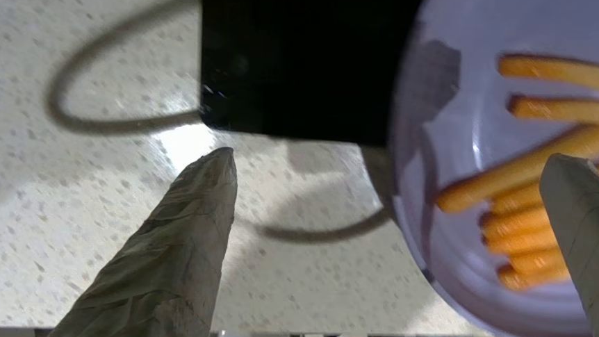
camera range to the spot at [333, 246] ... 201 mm
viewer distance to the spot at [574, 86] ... 166 mm
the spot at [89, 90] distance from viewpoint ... 179 mm
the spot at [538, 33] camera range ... 163 mm
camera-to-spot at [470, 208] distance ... 180 mm
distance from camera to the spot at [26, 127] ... 183 mm
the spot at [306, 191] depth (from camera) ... 192 mm
